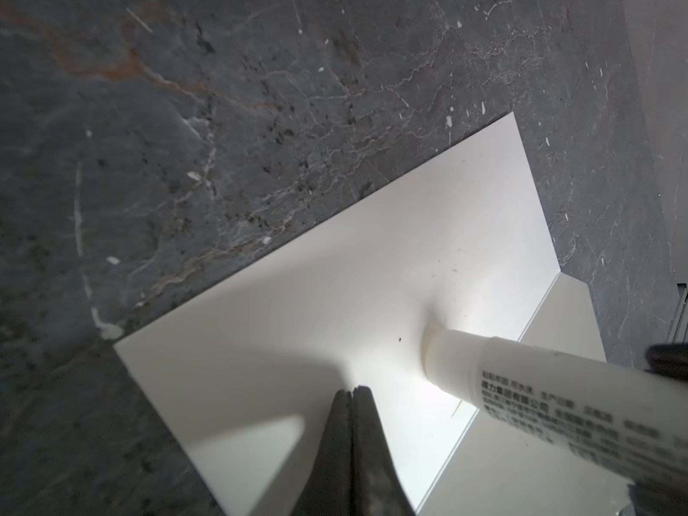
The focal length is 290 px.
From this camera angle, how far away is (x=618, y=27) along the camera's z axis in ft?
1.202

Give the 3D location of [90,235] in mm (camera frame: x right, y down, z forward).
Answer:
(-58, -5, 68)

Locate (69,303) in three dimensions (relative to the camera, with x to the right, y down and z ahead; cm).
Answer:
(-6.0, 0.9, 6.6)

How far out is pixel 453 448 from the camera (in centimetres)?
12.7

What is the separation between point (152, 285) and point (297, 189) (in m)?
0.048

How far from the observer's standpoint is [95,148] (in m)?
0.069

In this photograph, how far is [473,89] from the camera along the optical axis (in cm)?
15.8

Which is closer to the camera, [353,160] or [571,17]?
[353,160]

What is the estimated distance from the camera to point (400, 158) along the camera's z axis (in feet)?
0.403

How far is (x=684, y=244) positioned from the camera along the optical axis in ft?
1.477

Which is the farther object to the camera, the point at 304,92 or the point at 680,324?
the point at 680,324

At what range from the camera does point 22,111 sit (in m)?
0.063

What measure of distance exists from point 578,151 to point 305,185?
10.61 inches

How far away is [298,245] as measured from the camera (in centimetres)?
9.4

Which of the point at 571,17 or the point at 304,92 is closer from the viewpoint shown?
the point at 304,92

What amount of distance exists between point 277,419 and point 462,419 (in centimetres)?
8.8

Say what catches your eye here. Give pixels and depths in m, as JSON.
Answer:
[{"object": "table", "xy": [208, 133], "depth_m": 0.082}]

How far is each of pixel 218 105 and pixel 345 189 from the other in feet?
0.155
